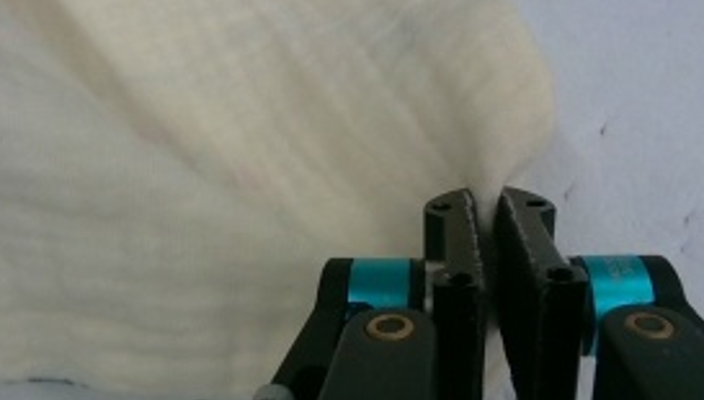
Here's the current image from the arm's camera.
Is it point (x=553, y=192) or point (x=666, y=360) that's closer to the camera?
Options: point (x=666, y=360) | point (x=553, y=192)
point (x=666, y=360)
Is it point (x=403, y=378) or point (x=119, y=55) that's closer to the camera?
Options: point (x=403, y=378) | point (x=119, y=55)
point (x=403, y=378)
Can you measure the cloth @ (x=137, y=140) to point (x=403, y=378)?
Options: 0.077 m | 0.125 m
0.077 m
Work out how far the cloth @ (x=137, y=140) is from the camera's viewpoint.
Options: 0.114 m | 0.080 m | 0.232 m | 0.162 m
0.114 m
